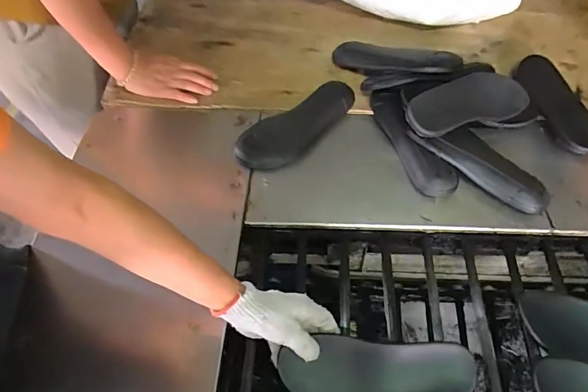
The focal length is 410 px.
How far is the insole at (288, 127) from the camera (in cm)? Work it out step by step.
Opposite edges: (239, 162), (354, 96)
Actual span ≈ 23.3 cm
Span in the image = √((354 - 239)² + (162 - 96)²) = 133 px
Depth = focal length × actual span / span in the image = 410 × 23.3 / 133 = 71.8 cm
